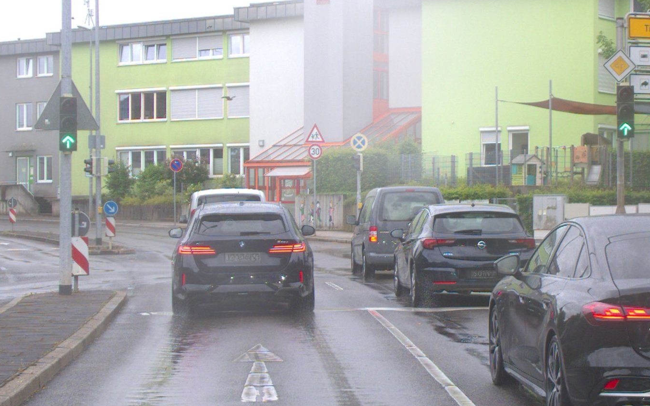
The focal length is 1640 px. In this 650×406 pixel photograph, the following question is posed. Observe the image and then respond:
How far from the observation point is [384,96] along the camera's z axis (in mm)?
78161

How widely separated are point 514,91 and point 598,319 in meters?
64.1

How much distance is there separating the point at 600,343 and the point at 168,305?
47.2 ft

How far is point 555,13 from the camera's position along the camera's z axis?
72.1 metres

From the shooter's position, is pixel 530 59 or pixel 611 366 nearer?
pixel 611 366

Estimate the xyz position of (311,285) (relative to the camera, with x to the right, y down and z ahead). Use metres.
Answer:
(-0.17, 1.04, 20.92)

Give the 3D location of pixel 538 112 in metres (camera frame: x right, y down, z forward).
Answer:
(9.43, -3.99, 72.60)

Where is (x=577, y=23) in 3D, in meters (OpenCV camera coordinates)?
(10.95, -7.75, 71.47)

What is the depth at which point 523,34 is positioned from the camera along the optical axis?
240 feet

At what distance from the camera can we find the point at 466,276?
72.7 feet

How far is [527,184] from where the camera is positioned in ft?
196

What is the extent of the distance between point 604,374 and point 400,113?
229 ft

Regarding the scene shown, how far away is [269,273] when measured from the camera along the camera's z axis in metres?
20.8

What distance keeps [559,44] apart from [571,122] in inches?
136

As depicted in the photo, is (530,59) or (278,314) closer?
(278,314)

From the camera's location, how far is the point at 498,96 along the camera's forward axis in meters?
73.7

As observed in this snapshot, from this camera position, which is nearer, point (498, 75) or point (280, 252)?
point (280, 252)

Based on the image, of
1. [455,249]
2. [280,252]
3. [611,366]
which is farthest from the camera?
[455,249]

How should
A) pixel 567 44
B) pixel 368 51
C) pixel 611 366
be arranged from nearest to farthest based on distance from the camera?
1. pixel 611 366
2. pixel 567 44
3. pixel 368 51

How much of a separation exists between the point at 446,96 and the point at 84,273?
167ft

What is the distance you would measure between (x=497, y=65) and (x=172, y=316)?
54.1 m

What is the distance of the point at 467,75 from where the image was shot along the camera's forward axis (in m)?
74.6

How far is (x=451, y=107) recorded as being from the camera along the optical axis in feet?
247
